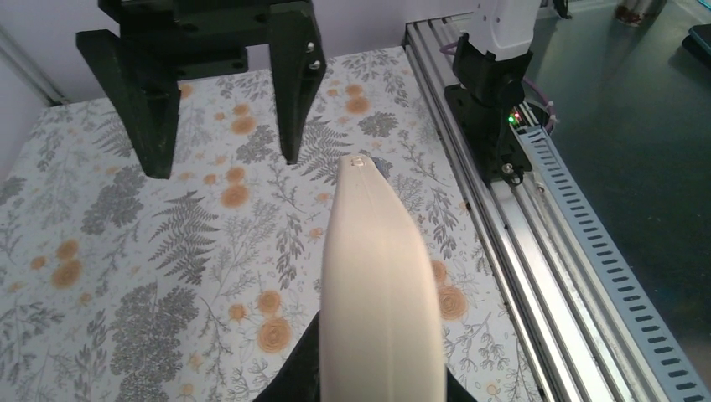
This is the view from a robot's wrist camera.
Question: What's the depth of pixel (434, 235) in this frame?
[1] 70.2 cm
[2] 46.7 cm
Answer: [2] 46.7 cm

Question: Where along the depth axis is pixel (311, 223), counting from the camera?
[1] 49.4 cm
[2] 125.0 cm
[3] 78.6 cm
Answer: [1] 49.4 cm

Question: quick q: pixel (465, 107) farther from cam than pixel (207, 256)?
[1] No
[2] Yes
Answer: [2] Yes

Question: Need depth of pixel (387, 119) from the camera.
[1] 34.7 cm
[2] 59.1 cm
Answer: [2] 59.1 cm

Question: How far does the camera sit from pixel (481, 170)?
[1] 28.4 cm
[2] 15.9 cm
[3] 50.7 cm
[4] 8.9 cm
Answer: [3] 50.7 cm

